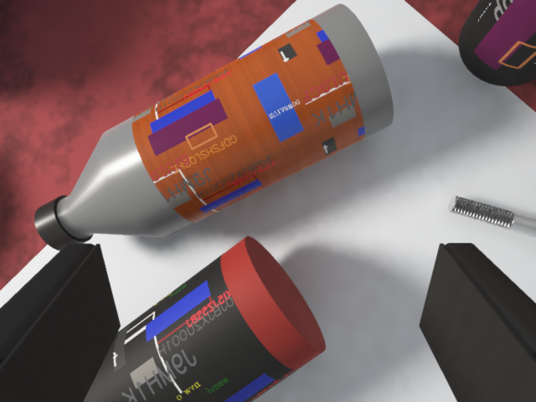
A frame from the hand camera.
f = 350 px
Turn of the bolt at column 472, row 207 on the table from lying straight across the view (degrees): 18 degrees
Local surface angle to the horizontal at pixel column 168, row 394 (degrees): 8 degrees
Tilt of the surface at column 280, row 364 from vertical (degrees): 46 degrees
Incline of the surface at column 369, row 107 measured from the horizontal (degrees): 52 degrees
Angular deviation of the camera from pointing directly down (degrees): 11 degrees
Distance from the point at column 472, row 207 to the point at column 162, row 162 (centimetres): 16.3 cm
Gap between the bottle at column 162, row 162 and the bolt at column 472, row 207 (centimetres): 5.3 cm
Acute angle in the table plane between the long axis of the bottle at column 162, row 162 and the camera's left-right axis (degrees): 25 degrees
